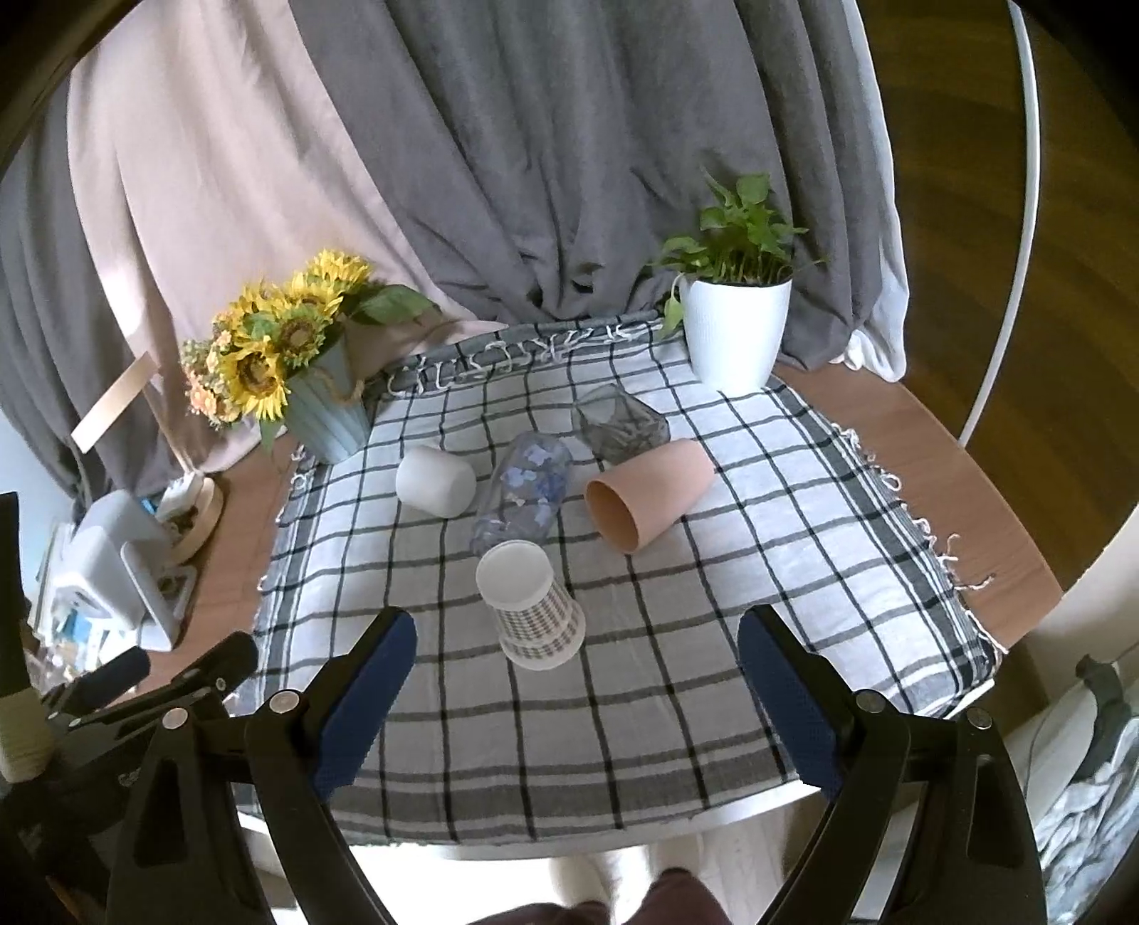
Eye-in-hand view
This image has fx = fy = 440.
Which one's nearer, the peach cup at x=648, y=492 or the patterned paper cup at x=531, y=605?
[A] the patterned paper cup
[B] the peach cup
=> [A]
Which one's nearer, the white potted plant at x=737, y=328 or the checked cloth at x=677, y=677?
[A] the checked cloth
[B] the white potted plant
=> [A]
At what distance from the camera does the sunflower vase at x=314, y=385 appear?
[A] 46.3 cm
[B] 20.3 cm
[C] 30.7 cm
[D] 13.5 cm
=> [A]
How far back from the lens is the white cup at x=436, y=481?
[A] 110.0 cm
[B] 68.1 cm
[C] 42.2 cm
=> [C]
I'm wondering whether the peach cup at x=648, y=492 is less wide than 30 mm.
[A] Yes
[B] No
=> [B]
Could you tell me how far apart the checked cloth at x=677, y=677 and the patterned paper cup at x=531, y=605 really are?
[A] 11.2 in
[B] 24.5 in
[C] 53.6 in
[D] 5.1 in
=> [D]
